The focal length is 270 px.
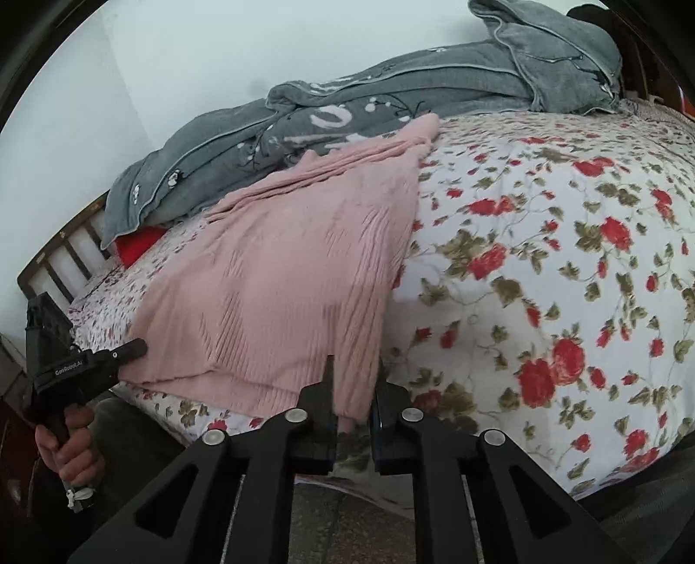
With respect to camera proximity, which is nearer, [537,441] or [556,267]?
[537,441]

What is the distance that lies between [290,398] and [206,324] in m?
0.089

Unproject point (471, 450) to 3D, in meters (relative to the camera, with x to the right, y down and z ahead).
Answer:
(0.035, 0.045, 0.063)

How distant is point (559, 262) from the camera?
99 millimetres

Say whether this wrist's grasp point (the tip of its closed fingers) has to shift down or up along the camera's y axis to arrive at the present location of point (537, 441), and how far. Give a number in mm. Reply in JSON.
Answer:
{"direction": "down", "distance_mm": 22}

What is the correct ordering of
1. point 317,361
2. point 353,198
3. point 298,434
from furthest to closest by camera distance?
1. point 353,198
2. point 317,361
3. point 298,434

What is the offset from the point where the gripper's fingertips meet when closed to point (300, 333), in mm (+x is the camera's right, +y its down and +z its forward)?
(-28, -17, 4)

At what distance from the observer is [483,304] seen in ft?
0.359

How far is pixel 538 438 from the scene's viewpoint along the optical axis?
0.250 ft

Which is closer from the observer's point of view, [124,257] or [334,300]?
[334,300]

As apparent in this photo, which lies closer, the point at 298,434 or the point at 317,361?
the point at 298,434

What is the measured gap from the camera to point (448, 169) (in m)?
0.187

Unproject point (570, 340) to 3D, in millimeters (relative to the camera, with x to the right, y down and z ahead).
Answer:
(96, 20, 88)

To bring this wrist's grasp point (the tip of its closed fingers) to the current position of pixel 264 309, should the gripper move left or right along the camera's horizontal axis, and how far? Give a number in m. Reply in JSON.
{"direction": "left", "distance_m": 0.053}

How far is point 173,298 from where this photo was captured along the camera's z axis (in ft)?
0.697

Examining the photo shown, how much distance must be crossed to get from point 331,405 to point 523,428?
78mm

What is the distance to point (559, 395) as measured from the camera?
0.082 metres

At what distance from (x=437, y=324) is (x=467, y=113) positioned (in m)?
0.540

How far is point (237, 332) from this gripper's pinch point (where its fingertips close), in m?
0.077

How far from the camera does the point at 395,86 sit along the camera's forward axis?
17.37 inches

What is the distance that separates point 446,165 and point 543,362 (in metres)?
0.172

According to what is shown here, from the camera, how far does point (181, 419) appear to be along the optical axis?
0.510 feet

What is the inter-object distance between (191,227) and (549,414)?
0.729 m

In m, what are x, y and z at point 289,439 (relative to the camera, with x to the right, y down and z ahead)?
(-0.018, 0.042, 0.069)

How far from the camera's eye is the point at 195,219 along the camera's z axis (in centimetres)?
66.2

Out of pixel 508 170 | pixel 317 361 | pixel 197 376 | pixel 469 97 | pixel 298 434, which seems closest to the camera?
pixel 298 434

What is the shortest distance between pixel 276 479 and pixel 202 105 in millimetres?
1306
